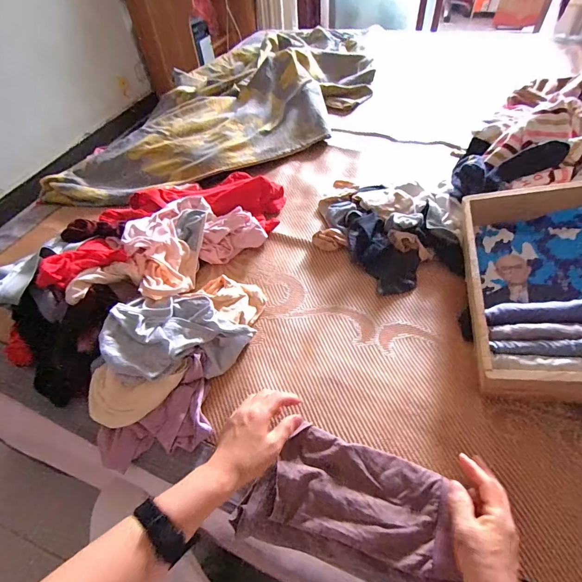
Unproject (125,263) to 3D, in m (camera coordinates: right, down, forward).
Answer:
(-0.294, -0.048, 0.621)

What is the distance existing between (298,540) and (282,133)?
94.0cm

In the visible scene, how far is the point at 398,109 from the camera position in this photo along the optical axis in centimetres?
110.9

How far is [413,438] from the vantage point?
504 mm

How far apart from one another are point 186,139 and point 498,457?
0.992 m

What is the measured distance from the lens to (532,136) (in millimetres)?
762

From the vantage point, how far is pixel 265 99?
107.1 centimetres

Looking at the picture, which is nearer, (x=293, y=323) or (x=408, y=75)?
(x=293, y=323)

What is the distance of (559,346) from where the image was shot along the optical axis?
1.574ft

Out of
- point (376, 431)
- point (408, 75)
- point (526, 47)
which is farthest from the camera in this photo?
point (526, 47)

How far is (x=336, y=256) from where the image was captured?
28.12 inches

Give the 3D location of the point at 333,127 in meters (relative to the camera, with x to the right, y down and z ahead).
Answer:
(0.123, -0.473, 1.010)

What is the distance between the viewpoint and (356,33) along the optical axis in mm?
1563

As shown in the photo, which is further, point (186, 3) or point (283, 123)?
point (186, 3)

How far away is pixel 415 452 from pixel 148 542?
1.148 ft

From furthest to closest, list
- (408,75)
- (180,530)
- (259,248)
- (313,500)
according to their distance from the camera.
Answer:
(408,75)
(259,248)
(313,500)
(180,530)

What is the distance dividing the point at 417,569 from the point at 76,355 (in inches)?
21.92

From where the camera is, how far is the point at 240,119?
100.5 centimetres

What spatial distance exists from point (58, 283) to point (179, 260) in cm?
20.2

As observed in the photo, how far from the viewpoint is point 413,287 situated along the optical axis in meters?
0.662

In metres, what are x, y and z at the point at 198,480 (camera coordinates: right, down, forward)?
(-0.103, 0.210, 0.387)

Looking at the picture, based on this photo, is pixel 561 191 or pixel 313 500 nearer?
pixel 313 500

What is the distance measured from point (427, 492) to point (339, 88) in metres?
1.196
